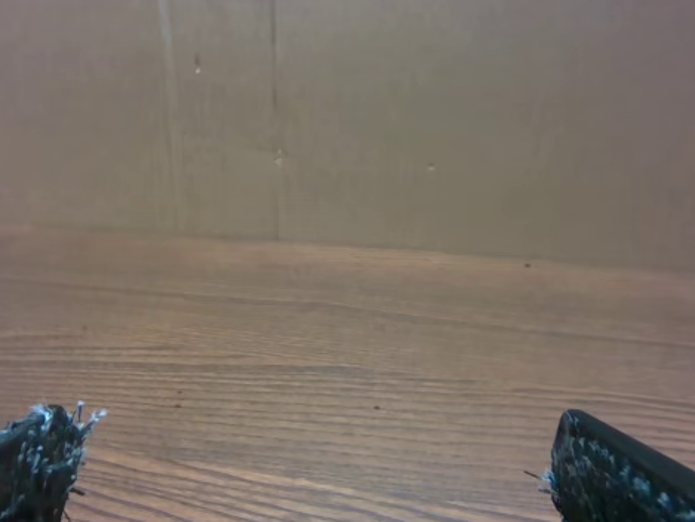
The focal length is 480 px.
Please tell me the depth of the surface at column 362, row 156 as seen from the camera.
Close to 0.597 m.

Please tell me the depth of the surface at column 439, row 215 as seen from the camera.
Close to 0.613 m.

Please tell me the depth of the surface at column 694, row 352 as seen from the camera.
Close to 0.447 m.

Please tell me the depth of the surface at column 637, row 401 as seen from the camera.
Close to 0.385 m.

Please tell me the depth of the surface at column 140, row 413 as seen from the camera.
Close to 0.354 m.

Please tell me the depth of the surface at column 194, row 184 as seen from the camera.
Close to 0.642 m.

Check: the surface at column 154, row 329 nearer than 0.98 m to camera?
yes

